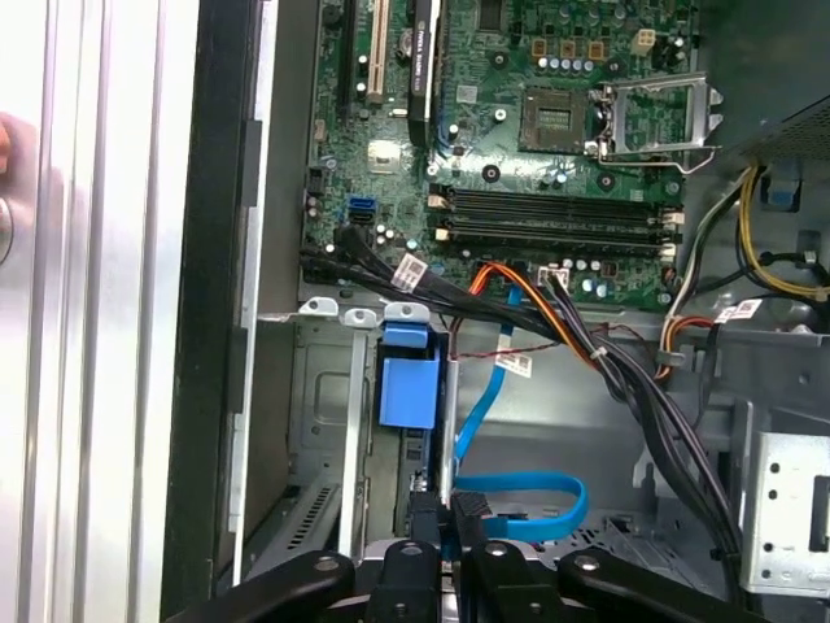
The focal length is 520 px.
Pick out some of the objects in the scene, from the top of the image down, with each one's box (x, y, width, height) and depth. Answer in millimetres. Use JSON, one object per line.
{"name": "green motherboard", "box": [303, 0, 392, 312], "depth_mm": 336}
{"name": "silver metal bracket", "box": [594, 73, 130, 101], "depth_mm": 331}
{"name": "blue plastic latch", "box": [761, 161, 40, 51], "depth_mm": 339}
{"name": "yellow cable", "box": [739, 167, 91, 133], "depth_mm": 313}
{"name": "blue flat cable", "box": [455, 286, 68, 177], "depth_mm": 285}
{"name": "silver metal bracket", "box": [258, 297, 82, 26], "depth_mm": 197}
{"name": "silver metal bracket", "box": [384, 302, 47, 22], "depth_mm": 197}
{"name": "silver metal bracket", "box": [341, 309, 38, 21], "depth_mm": 197}
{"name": "blue plastic latch", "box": [379, 323, 61, 107], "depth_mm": 197}
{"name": "silver metal bracket", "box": [438, 360, 22, 147], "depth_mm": 210}
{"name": "silver metal bracket", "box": [741, 432, 89, 168], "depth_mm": 190}

